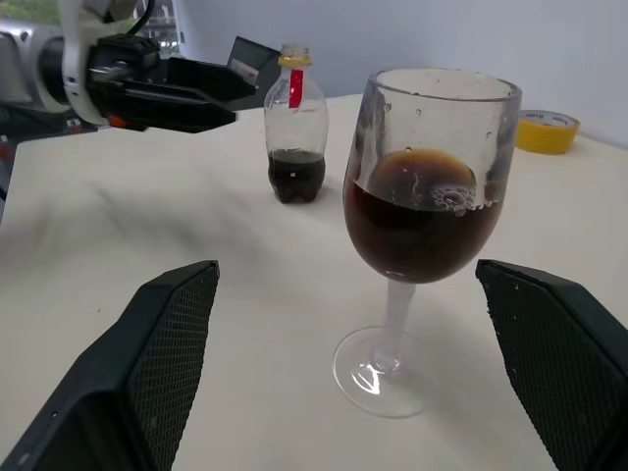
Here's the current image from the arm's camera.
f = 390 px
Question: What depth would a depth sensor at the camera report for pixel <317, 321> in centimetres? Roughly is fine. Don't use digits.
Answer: twenty-eight centimetres

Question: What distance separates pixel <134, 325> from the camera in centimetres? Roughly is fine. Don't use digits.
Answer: seven centimetres

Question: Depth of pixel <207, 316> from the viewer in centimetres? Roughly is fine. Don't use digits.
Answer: ten centimetres

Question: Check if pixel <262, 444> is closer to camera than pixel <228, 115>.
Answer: yes

